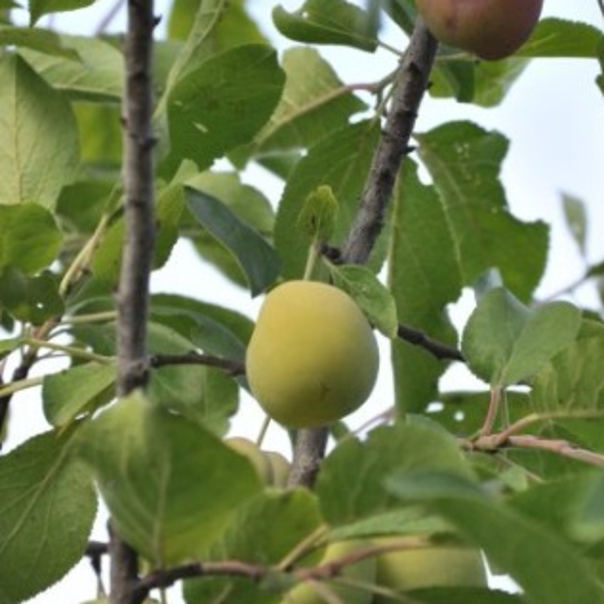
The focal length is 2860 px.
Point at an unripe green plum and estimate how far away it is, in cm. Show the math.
Pixel: (311, 355)
Endpoints: (307, 281), (311, 425)
Apparent size = √((311 − 307)² + (425 − 281)²) = 144 px
Actual size ≈ 4.2 cm
Depth = focal length × actual size / apparent size = 2860 × 4.2 / 144 = 83.4 cm
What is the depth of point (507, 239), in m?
1.105
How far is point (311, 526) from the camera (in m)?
0.706
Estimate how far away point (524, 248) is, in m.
1.104
